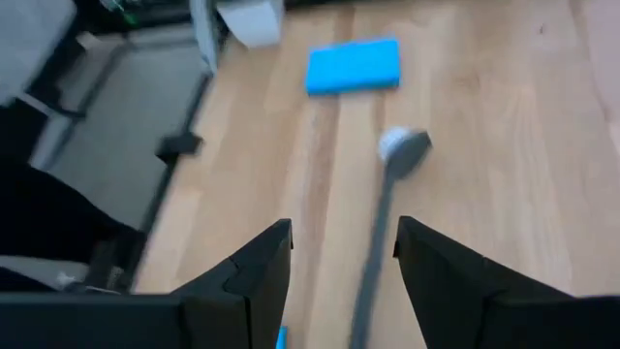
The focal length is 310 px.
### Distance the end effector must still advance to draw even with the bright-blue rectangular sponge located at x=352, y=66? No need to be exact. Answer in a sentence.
Along the tool axis, the bright-blue rectangular sponge located at x=352, y=66 sits beyond the tool tip by 27 centimeters.

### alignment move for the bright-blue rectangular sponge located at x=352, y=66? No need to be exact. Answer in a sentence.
You point straight at the bright-blue rectangular sponge located at x=352, y=66 after moving 3 centimeters right and 5 centimeters up.

